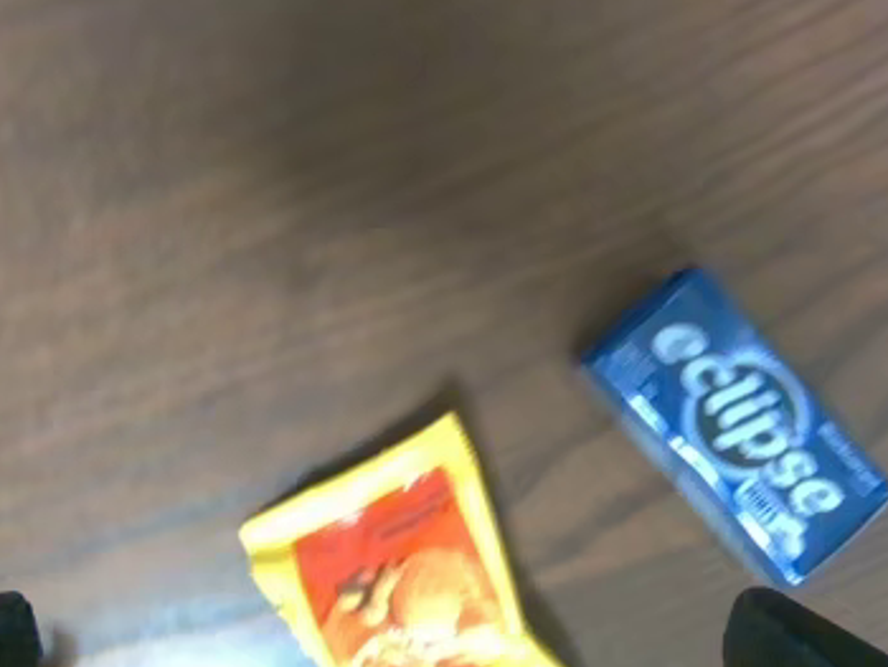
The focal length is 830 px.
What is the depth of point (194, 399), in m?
0.224
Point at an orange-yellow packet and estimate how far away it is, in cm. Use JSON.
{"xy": [430, 589], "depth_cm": 20.0}
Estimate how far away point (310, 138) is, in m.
0.227
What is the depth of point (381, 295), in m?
0.226
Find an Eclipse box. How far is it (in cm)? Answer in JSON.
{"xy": [739, 422], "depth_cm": 20.5}
